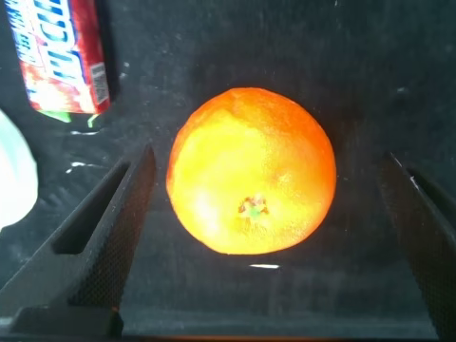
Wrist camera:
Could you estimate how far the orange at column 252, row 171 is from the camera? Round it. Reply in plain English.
The depth is 11 cm.

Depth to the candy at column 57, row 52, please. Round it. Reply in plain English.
I'd estimate 12 cm.

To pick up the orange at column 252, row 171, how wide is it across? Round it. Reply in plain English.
Around 7 cm, I'd say.

